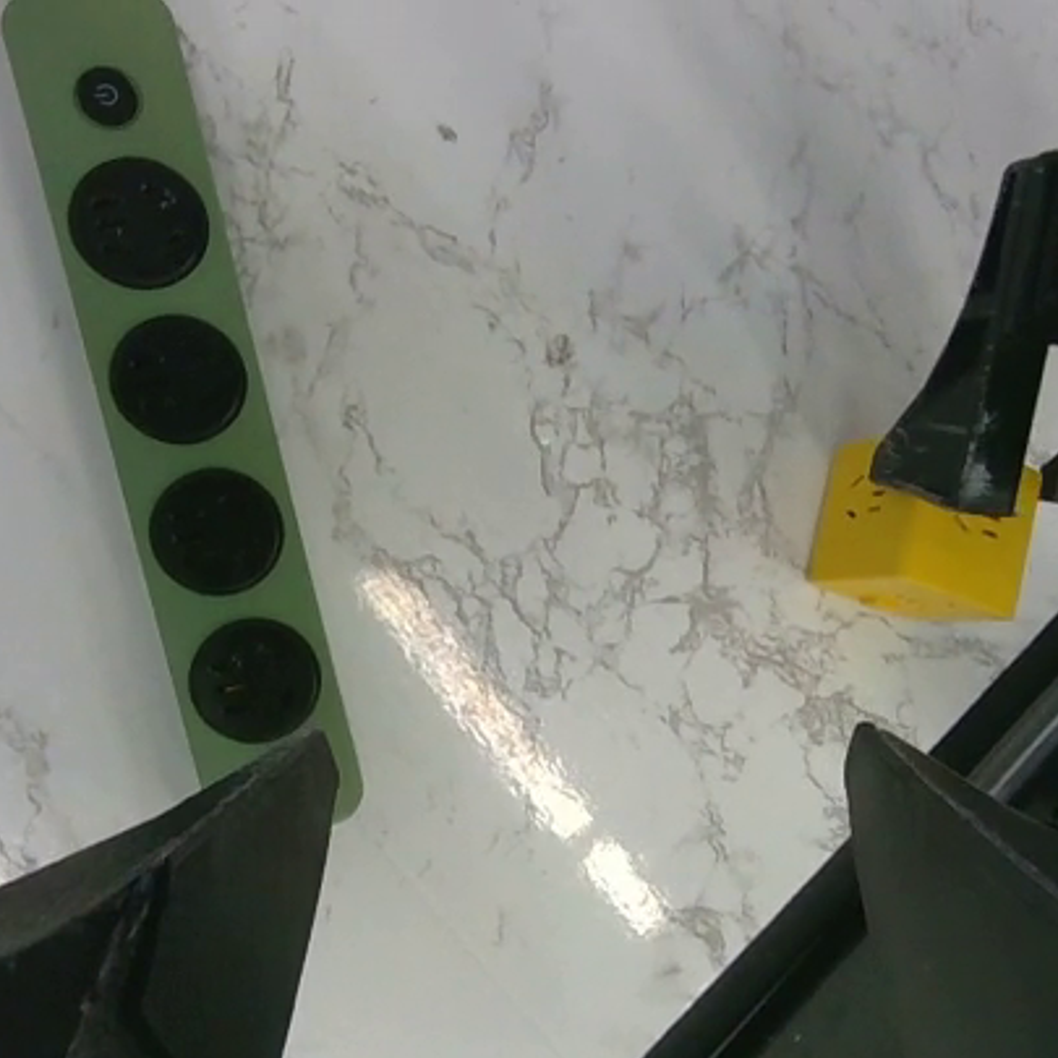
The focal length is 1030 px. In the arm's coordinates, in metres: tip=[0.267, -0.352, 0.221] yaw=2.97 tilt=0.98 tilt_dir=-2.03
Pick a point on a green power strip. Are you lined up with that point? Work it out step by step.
Green power strip: pixel (178, 414)
Where the gripper would land if it went straight down: (352, 710)
Error right in the picture ~ -0.056 m
Error up in the picture ~ 0.087 m
Picture right, in the arm's axes = (cos(yaw), sin(yaw)) = (cos(2.97), sin(2.97)) = (-0.985, 0.171)
Picture up, in the arm's axes = (-sin(yaw), cos(yaw)) = (-0.171, -0.985)
Move = error right * picture right + error up * picture up = -0.056 * (-0.985, 0.171) + 0.087 * (-0.171, -0.985) = (0.040, -0.095) m
Target = tip + move = (0.267, -0.352) + (0.040, -0.095) = (0.307, -0.447) m
Distance to move = sqrt(0.040**2 + (-0.095)**2) = 0.103 m
Lined up (within 0.02 m)? 0.103 >= 0.02, so no
